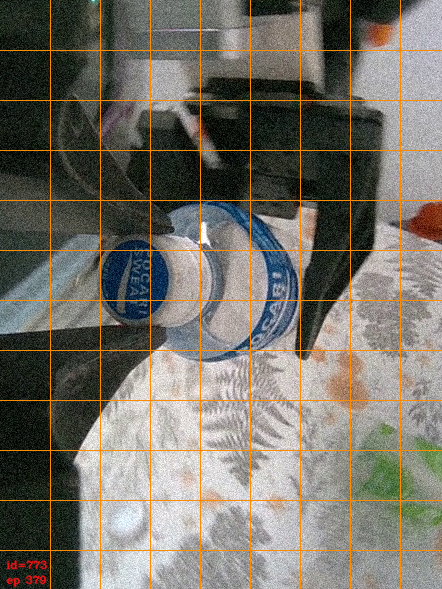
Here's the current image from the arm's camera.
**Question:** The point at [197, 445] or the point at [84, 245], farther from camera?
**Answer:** point at [197, 445]

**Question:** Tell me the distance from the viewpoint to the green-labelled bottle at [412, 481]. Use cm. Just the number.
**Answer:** 37.4

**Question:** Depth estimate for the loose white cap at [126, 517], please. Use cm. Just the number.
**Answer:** 36.8

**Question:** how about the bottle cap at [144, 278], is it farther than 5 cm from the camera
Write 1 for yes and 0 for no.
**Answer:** 1

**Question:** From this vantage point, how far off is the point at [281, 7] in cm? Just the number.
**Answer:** 13.7

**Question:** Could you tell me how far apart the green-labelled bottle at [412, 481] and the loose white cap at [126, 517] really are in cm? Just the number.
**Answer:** 23.6

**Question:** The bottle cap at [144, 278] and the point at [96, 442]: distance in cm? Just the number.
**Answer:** 33.3

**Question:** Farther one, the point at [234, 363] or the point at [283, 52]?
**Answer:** point at [234, 363]

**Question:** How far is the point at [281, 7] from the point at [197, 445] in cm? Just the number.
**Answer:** 36.9

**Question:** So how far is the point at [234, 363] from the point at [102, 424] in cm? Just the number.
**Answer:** 15.4

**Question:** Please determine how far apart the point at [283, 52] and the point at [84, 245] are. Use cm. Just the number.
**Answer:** 13.4

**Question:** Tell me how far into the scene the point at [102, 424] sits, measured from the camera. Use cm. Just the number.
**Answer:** 42.3

